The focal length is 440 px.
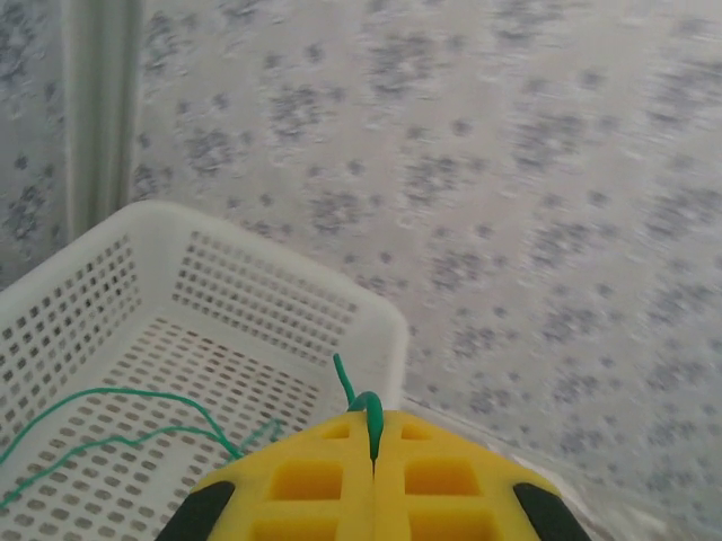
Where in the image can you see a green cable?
[125,390]

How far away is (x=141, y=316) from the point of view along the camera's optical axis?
409 millimetres

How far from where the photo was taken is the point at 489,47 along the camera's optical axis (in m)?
0.28

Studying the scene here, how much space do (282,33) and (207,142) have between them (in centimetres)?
11.2

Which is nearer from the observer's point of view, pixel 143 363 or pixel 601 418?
pixel 143 363

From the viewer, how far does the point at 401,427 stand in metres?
0.08

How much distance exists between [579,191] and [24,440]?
0.43m

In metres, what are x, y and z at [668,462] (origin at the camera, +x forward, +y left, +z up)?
(0.476, -0.328, -0.208)

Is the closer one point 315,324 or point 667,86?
point 667,86

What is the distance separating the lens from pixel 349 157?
347 mm

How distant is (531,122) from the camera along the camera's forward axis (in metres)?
0.31

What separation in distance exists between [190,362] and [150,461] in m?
0.09

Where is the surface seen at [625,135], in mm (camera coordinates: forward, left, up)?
(299, -177, 92)

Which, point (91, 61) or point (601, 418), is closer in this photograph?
point (91, 61)

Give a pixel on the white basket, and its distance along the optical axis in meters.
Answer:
[227,293], 0.423 meters

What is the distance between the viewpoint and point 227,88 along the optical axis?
334 mm

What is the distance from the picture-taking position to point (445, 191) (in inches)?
13.69

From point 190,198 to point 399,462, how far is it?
15.02 inches

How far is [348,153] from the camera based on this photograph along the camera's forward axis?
346mm
